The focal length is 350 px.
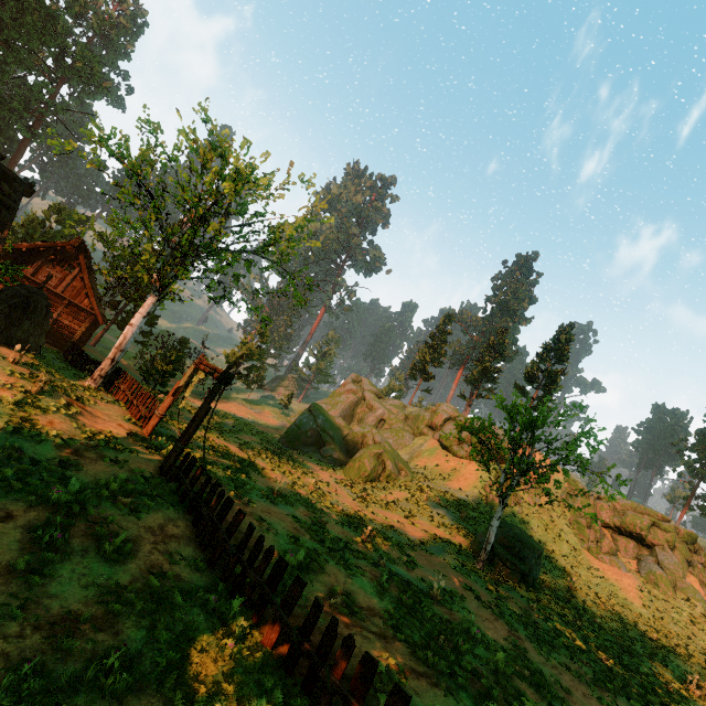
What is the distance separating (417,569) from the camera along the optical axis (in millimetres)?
15344

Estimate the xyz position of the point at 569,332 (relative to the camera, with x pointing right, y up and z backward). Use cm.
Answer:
(2723, 256, -4434)

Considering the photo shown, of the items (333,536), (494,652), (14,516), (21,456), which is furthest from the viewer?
(333,536)

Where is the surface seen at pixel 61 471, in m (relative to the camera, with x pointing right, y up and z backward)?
(-7.43, -3.02, -8.99)

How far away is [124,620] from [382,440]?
98.7 feet

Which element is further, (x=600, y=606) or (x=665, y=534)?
(x=665, y=534)

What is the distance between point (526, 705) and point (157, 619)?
900cm

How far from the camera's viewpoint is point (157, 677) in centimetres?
508

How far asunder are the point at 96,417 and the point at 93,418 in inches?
11.9

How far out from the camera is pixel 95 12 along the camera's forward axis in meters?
61.3

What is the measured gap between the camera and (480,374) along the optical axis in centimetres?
5222

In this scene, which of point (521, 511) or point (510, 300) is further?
point (510, 300)

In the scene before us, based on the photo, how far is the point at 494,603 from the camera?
15.5m

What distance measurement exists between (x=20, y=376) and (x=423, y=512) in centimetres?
2320

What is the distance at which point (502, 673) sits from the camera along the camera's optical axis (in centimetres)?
952

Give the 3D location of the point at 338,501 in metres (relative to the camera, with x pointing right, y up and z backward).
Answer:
(-0.89, -8.88, -21.12)

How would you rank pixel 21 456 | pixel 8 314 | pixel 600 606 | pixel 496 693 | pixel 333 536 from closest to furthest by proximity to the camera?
pixel 496 693
pixel 21 456
pixel 333 536
pixel 8 314
pixel 600 606

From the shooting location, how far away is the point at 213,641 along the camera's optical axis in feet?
19.6

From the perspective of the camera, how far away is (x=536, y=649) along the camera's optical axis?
13.5 m

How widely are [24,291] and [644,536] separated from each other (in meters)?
46.6

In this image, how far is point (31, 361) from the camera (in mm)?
15305

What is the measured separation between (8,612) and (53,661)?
1233mm

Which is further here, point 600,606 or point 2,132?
point 2,132
